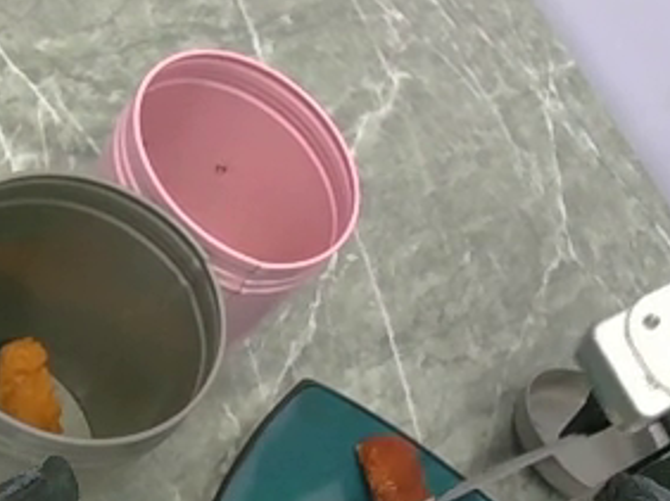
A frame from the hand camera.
The camera sees pixel (495, 487) at a depth of 58 cm.
The camera sees pixel (521, 445) at a depth of 60 cm.
The camera sees pixel (96, 115) at a depth of 57 cm.
The camera sees pixel (65, 200) at a depth of 35 cm.
